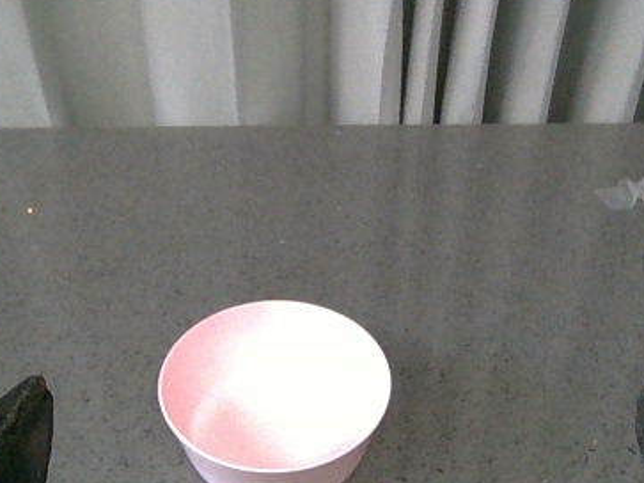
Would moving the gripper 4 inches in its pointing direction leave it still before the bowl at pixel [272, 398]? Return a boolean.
True
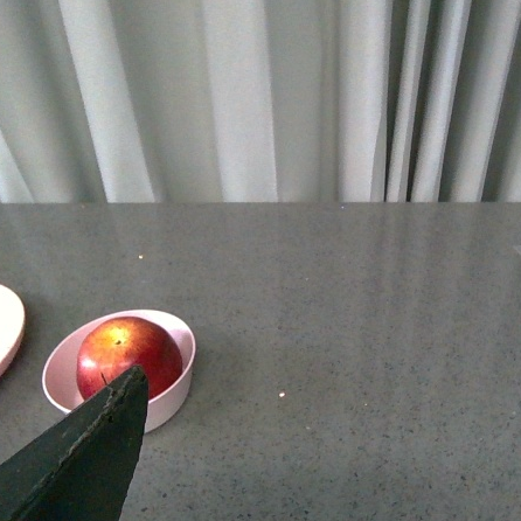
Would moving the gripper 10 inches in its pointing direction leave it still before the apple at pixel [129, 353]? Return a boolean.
False
